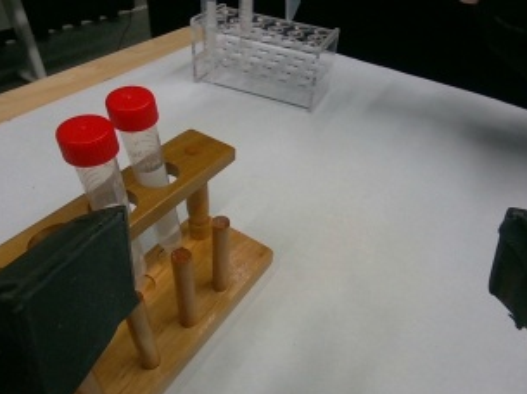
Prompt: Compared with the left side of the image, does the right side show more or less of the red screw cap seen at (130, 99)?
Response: less

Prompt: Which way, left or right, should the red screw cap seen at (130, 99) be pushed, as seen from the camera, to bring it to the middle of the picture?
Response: right

